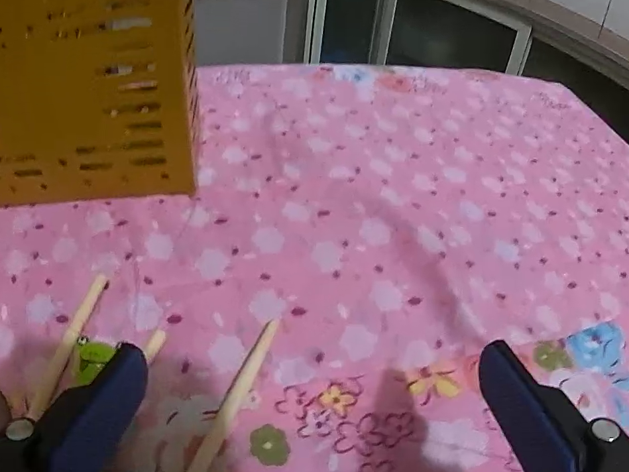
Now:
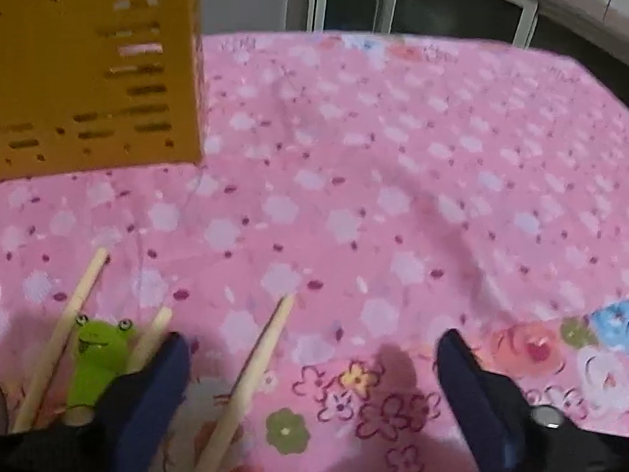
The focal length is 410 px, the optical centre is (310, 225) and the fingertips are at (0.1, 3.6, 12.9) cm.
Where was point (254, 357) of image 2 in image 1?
[240, 378]
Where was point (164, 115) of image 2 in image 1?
[160, 149]
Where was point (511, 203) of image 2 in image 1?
[491, 231]
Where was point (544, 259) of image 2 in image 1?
[522, 285]
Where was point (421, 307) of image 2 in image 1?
[398, 332]
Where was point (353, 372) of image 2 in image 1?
[332, 392]
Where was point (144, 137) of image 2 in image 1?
[141, 170]
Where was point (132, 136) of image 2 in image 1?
[130, 169]
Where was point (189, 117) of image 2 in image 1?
[183, 152]
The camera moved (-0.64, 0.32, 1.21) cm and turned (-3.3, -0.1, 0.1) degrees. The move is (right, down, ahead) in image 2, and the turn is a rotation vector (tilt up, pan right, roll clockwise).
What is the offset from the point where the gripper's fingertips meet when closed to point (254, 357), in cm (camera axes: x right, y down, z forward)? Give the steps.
Same point in image 1: (240, 378)
Lens distortion: too large to triangulate
Estimated depth ≈ 13.6 cm
Right of the camera ≈ -1.9 cm
Down from the camera ≈ 4.6 cm
Offset = (right, down, depth) − fingertips = (-1.9, 4.6, 13.6) − (0.1, 3.6, 12.9) = (-2.0, 1.0, 0.7) cm
Between the fingers? maybe
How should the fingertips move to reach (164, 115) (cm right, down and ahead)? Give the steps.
Same point in image 1: (160, 149)
Lens distortion: too large to triangulate
Estimated depth ≈ 18.3 cm
Right of the camera ≈ -7.0 cm
Down from the camera ≈ -5.3 cm
Offset = (right, down, depth) − fingertips = (-7.0, -5.3, 18.3) − (0.1, 3.6, 12.9) = (-7.1, -8.9, 5.4) cm
Between the fingers? no
